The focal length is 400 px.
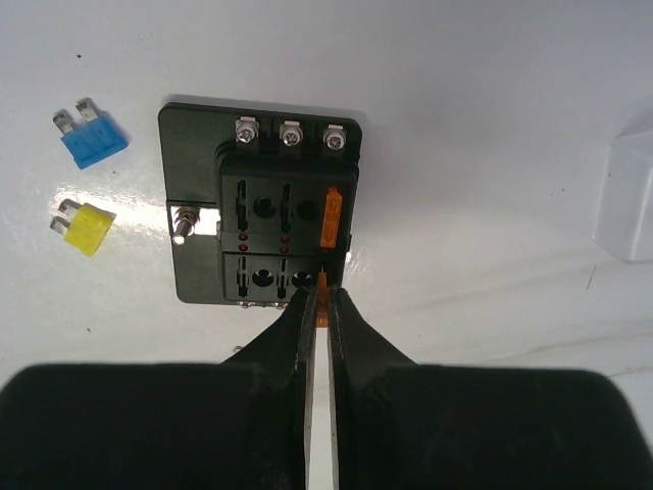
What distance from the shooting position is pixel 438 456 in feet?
0.095

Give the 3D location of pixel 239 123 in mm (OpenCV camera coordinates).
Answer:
(-30, -42, 134)

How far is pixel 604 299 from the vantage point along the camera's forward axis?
0.650ft

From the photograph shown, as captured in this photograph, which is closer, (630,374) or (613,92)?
(613,92)

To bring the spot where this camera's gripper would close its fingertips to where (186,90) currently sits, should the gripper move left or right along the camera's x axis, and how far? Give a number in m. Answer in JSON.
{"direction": "left", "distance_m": 0.042}

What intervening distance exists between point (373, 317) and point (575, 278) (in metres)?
0.098

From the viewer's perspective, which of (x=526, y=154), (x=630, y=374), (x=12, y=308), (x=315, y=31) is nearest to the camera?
(x=315, y=31)

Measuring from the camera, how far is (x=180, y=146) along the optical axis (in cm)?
14.1

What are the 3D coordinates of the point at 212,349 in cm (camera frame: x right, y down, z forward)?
(-5.8, 5.1, 19.9)

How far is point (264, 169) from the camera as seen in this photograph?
0.130m

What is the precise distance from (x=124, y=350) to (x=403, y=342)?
0.455ft

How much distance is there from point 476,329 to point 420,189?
0.285ft

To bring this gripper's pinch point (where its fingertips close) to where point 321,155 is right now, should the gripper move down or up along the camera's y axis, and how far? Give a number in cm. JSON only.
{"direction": "up", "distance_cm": 5.0}

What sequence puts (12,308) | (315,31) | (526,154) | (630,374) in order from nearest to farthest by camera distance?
(315,31) < (526,154) < (12,308) < (630,374)

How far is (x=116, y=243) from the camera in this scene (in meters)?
0.163

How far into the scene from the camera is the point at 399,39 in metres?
0.130

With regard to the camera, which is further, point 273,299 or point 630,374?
point 630,374

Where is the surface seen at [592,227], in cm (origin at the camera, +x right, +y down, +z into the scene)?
(11.5, -0.9, 17.4)

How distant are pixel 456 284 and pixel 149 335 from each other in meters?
0.148

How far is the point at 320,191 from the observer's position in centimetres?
13.4

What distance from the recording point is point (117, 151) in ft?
0.461

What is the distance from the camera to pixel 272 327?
102 mm

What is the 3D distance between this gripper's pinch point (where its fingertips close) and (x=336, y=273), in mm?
13

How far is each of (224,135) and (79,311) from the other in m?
0.112

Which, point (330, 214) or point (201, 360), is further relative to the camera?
point (201, 360)

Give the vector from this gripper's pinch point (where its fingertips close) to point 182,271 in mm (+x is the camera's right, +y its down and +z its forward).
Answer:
(-56, -8, 20)

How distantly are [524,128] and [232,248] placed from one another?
0.117 m
